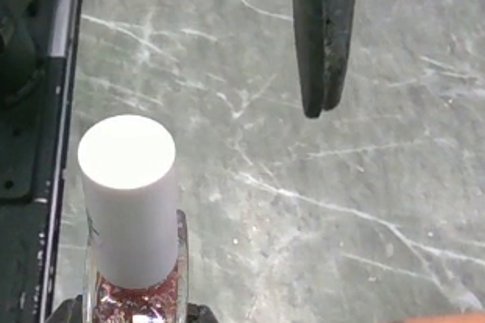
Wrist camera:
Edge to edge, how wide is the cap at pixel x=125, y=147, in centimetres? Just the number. 1.5
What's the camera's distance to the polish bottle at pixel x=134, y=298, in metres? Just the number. 0.129
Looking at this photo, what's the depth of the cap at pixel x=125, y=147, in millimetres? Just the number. 107
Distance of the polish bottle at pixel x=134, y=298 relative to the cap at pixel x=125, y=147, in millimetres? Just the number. 34
